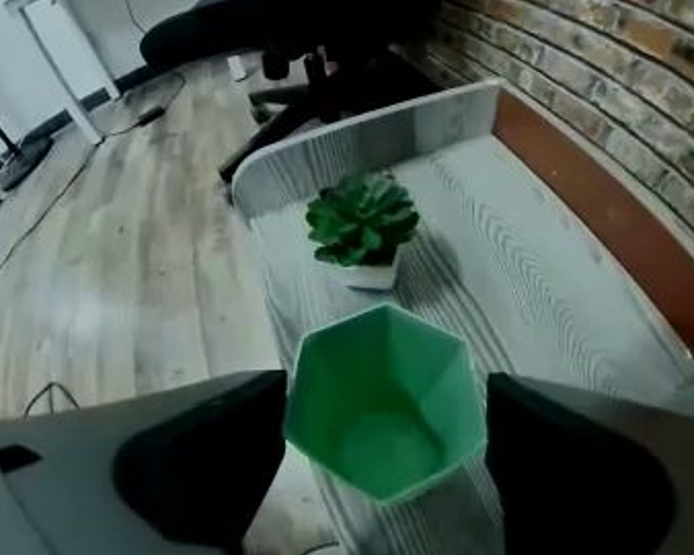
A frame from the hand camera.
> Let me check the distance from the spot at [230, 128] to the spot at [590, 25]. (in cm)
About 109.3 centimeters
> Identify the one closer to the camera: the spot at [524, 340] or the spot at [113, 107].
The spot at [524, 340]
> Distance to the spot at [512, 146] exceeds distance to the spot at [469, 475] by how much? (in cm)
About 10.8 centimeters
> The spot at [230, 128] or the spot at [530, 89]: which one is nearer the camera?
The spot at [530, 89]
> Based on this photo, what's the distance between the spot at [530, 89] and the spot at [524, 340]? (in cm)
About 55.1 centimeters
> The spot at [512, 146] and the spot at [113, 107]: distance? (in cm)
About 203.6 centimeters
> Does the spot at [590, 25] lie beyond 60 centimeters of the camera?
No
